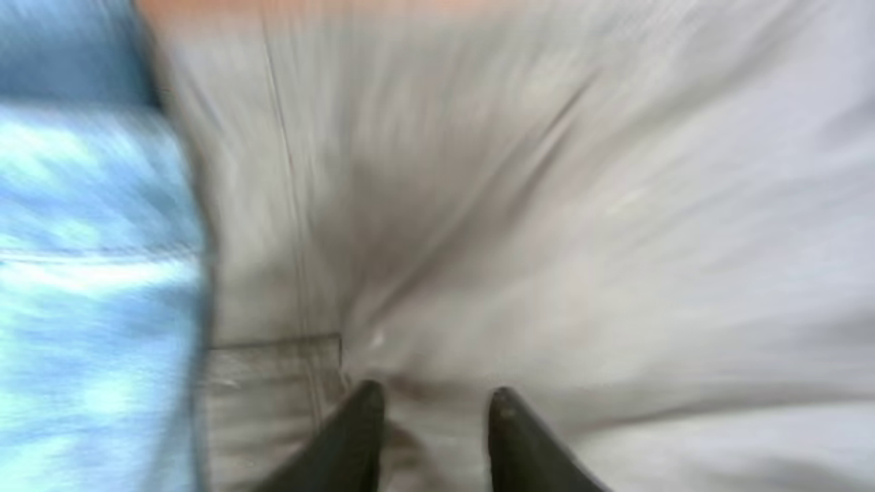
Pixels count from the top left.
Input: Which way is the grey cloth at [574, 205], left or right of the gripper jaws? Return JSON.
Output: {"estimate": "right"}
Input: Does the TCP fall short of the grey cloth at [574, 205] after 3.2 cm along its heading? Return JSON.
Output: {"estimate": true}
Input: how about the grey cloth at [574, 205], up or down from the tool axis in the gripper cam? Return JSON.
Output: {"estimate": "up"}
